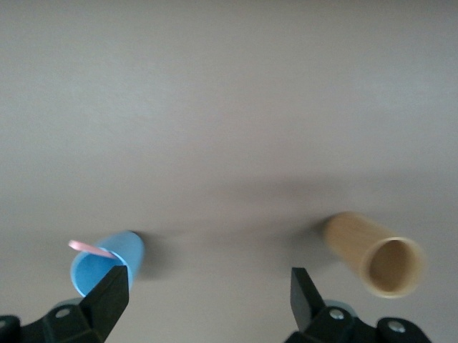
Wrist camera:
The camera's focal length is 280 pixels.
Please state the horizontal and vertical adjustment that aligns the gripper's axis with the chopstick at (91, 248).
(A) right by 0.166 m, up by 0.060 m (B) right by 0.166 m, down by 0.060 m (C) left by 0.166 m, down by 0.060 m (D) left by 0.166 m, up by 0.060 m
(C) left by 0.166 m, down by 0.060 m
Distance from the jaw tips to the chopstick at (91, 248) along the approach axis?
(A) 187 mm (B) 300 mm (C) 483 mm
(A) 187 mm
